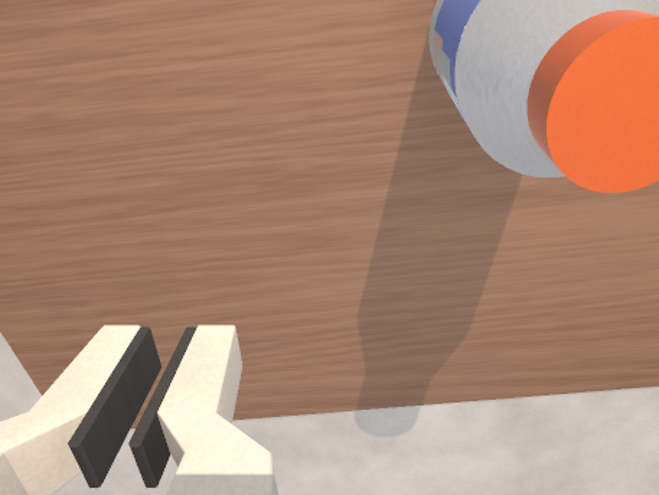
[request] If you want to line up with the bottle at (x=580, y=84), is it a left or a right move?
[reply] Hmm, right.
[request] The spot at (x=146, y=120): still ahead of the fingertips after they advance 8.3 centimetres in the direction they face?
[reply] Yes.
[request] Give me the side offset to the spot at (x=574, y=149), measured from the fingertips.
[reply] Close to 3 inches to the right.
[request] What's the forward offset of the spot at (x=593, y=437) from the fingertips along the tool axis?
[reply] I'd say 5 inches.
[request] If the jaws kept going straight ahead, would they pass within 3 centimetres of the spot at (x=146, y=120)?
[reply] No.
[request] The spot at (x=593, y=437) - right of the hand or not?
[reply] Yes.
